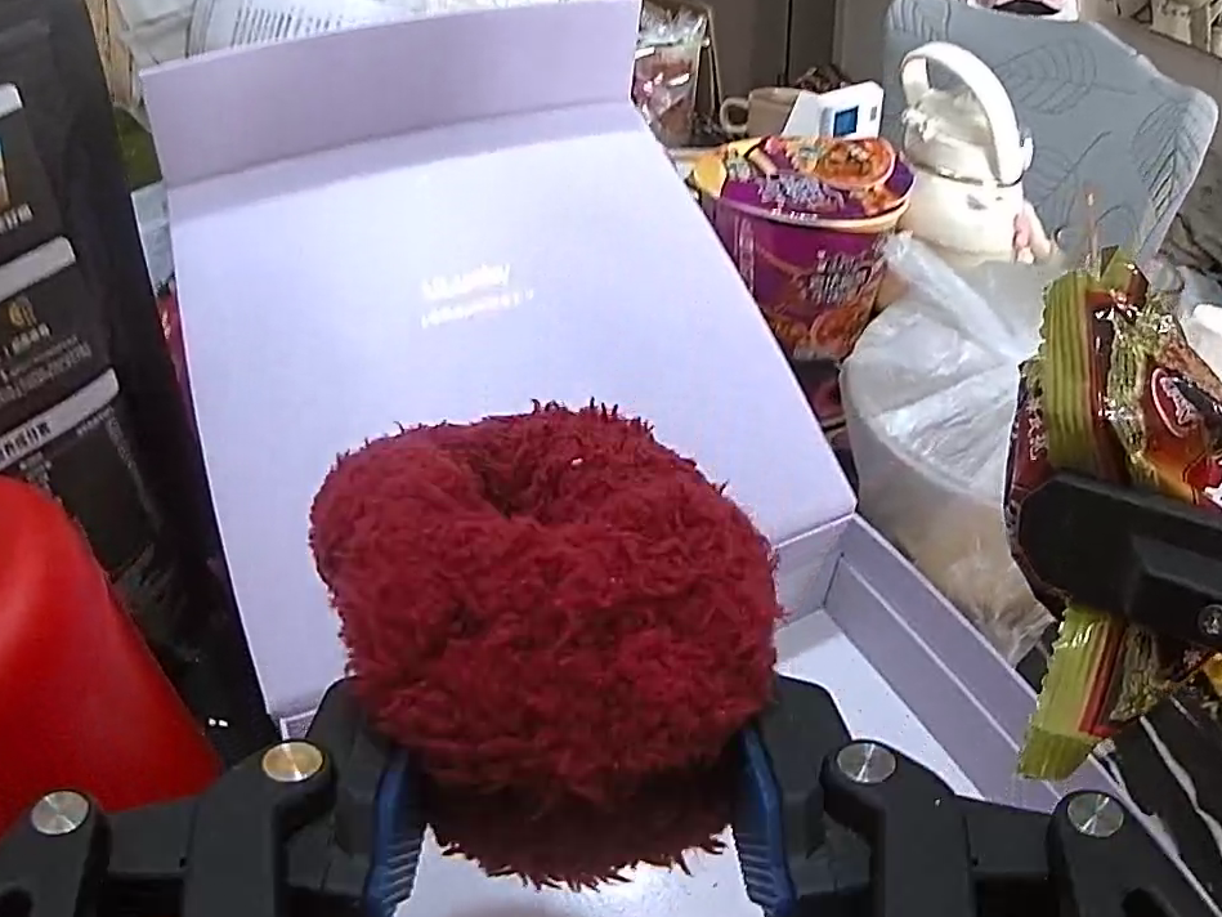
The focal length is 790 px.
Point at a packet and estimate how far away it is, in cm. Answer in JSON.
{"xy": [1113, 398], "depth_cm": 9.5}
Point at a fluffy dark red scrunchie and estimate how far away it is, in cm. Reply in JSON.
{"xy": [555, 602], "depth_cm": 8.1}
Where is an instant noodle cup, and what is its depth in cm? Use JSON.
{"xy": [805, 218], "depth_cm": 40.6}
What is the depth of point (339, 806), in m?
0.074
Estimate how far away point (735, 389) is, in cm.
30.0
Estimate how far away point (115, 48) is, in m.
0.411
